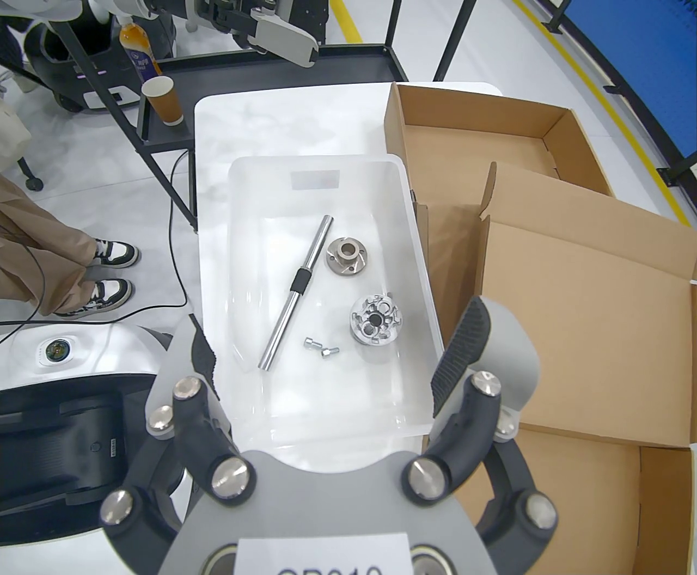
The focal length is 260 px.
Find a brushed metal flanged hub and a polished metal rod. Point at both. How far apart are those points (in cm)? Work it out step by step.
Brushed metal flanged hub: at (347, 256), depth ≈ 33.9 cm
Polished metal rod: at (283, 320), depth ≈ 32.2 cm
Gap in the image plane ≈ 11.2 cm
Depth gap = 33.9 − 32.2 = 1.7 cm
Total distance = √(gap in the image plane² + depth gap²) = √(11.2² + 1.7²) = 11.3 cm
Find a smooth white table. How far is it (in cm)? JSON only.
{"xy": [283, 120], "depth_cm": 45.3}
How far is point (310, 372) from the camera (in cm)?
31.0
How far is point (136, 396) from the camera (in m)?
0.578
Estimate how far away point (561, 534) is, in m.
0.266
